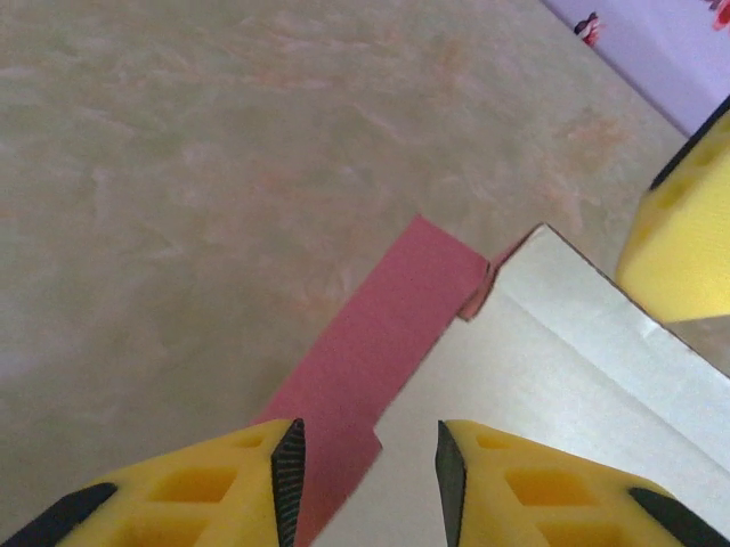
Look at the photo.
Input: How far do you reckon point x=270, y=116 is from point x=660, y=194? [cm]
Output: The segment joining point x=270, y=116 and point x=660, y=194 has a length of 19.7 centimetres.
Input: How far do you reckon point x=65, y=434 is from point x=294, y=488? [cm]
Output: The segment joining point x=65, y=434 and point x=294, y=488 has a length of 9.4 centimetres.
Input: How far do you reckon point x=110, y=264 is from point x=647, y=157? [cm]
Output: The segment joining point x=110, y=264 and point x=647, y=157 has a length of 47.5 centimetres.
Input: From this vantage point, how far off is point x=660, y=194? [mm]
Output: The distance from the camera to point x=660, y=194 is 117 millimetres.
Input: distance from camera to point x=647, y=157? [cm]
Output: From the lens, point x=647, y=157 is about 43.8 centimetres away.
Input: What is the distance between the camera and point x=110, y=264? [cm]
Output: The range from the camera to point x=110, y=264 is 17.1 centimetres.
